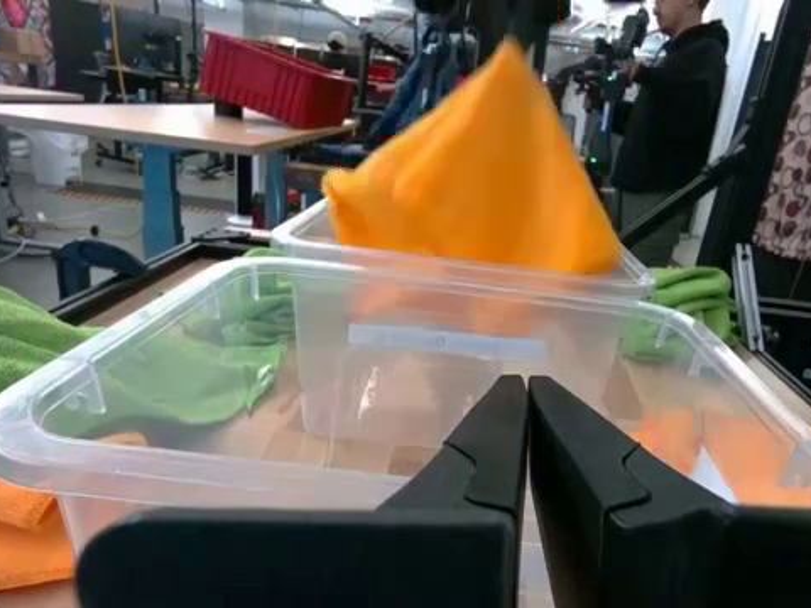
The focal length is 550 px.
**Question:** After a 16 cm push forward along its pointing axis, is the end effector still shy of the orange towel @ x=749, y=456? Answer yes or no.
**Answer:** no

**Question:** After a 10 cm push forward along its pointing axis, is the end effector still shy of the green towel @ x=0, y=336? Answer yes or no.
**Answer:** yes

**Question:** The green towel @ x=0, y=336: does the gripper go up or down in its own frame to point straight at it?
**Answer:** Go down.

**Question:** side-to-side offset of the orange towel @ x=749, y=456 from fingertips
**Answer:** Roughly 9.3 cm right.

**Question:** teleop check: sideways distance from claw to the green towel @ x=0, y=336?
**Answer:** I'd say 27.3 cm left.

